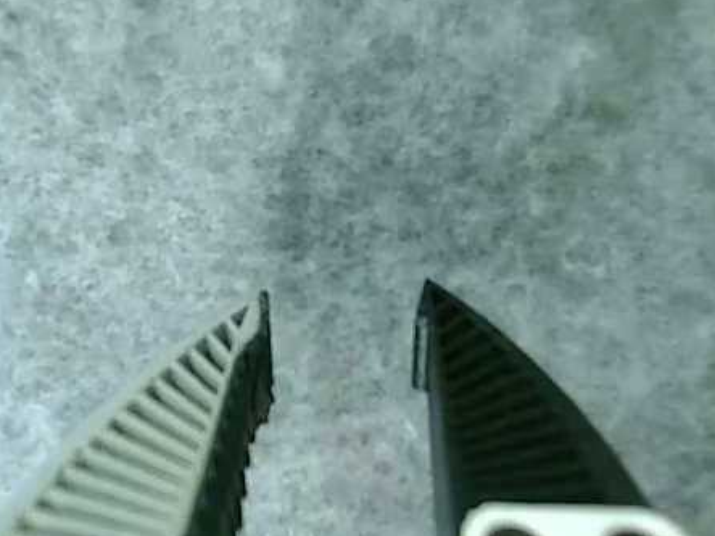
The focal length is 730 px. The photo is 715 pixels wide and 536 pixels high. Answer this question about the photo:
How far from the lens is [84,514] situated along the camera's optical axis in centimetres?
8.0

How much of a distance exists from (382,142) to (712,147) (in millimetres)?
48

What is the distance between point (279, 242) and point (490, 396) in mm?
39

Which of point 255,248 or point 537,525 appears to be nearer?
point 537,525

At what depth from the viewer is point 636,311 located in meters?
0.117

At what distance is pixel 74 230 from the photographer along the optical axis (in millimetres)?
112

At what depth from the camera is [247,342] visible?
106 millimetres

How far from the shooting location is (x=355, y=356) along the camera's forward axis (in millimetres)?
120

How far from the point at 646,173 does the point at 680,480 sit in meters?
0.055

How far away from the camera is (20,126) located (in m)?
0.107

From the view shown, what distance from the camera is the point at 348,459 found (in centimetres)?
12.7

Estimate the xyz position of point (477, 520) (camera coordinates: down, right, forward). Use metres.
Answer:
(0.025, 0.012, 0.077)

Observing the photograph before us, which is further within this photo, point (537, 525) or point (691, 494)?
point (691, 494)

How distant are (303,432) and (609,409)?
0.050 metres

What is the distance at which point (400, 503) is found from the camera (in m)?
0.130

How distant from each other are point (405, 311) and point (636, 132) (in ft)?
0.143

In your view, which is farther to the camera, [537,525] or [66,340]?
[66,340]

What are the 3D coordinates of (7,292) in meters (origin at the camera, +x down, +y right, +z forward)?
(0.004, -0.056, 0.117)

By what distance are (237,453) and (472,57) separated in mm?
63

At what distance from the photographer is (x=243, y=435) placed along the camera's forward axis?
102 mm

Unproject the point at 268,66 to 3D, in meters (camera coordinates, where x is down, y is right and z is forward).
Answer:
(-0.029, -0.013, 0.103)
